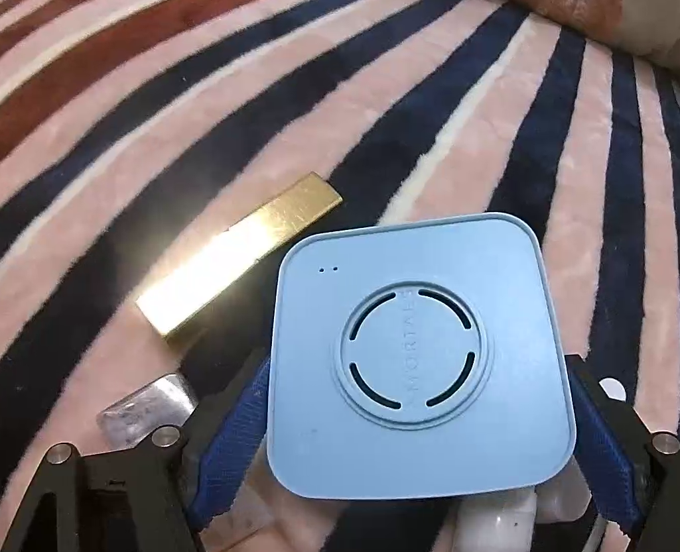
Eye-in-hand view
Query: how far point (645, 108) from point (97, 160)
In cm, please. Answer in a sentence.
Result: Taking depth into account, point (645, 108) and point (97, 160) are 43.5 cm apart.
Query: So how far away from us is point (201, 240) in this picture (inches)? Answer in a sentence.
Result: The distance between the lens and point (201, 240) is 6.3 in.
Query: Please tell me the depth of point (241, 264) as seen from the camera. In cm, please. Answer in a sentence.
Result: Point (241, 264) lies at roughly 14.1 cm from the camera.
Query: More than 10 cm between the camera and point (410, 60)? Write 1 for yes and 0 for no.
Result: 1
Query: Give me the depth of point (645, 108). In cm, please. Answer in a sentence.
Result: Point (645, 108) appears at a camera distance of 28.1 cm.
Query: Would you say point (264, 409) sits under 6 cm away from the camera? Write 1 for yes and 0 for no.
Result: 0
